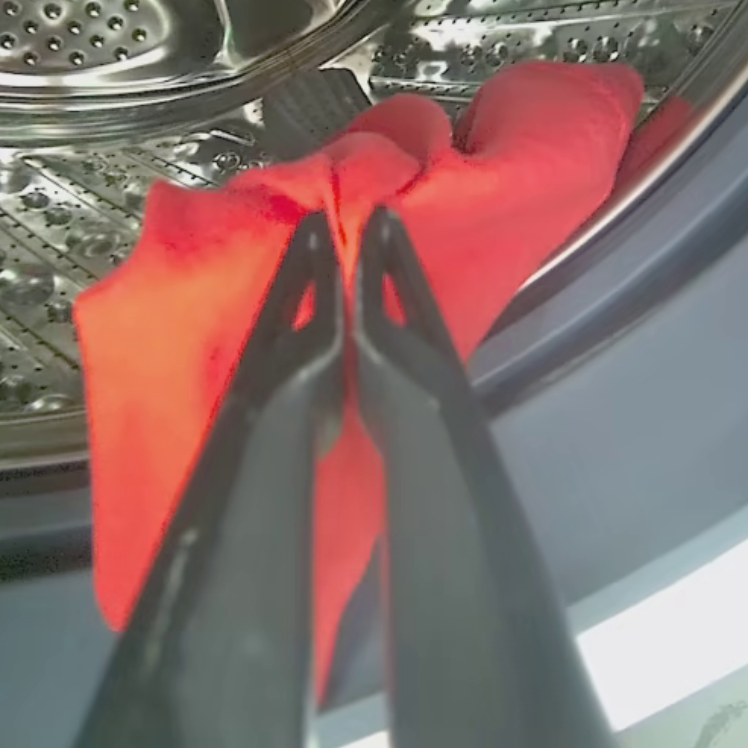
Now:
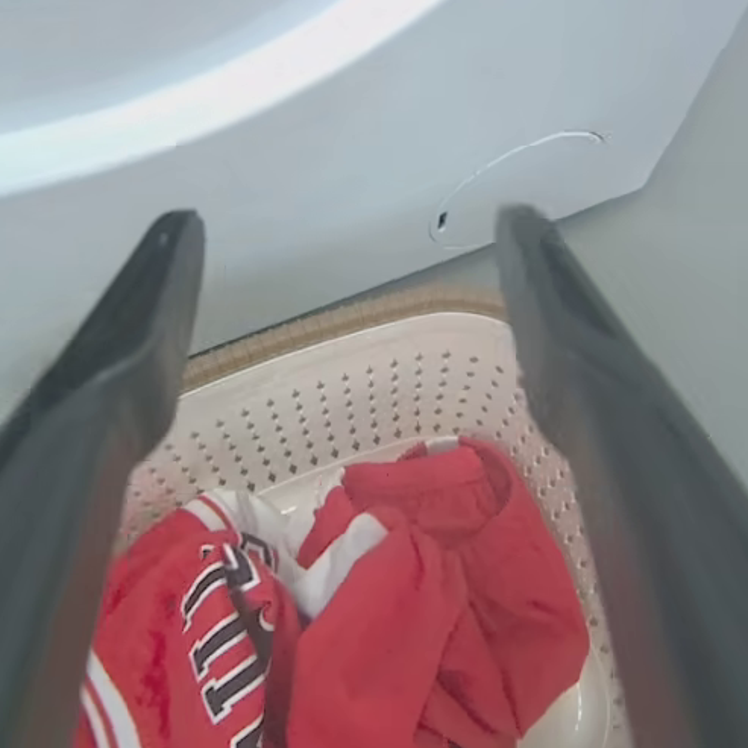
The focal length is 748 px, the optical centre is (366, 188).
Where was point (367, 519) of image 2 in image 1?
out of view
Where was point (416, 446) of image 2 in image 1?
out of view
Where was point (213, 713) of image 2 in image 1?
out of view
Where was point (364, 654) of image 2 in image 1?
out of view
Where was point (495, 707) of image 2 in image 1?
out of view
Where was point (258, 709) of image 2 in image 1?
out of view
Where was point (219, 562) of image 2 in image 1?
out of view
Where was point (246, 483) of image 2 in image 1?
out of view
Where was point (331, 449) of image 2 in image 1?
out of view
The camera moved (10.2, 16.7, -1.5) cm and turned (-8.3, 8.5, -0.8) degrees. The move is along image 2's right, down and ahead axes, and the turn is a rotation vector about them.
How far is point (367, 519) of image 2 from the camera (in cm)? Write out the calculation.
Same point in image 1: out of view, so can't triangulate
Depth ≈ 33.5 cm
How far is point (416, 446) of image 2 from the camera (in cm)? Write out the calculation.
Same point in image 1: out of view, so can't triangulate
Depth ≈ 41.4 cm
